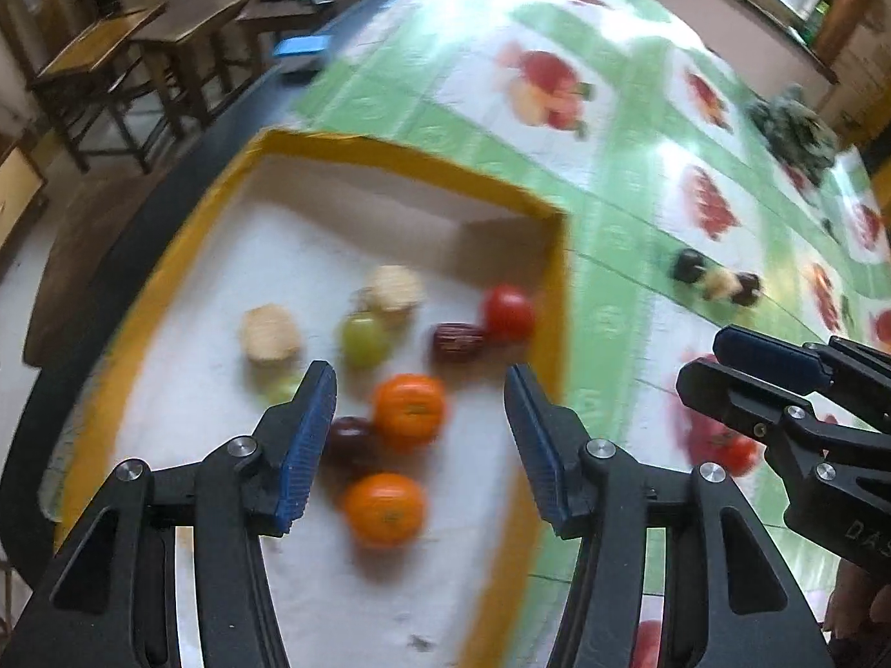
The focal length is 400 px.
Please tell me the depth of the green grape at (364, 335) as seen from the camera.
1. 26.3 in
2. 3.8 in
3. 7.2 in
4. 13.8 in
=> 3
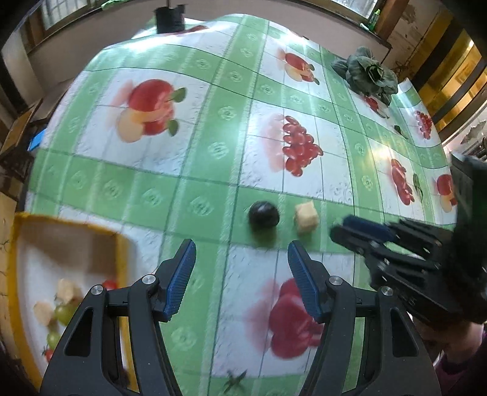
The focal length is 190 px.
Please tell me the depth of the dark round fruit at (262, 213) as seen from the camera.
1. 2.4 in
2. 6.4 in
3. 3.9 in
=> 2
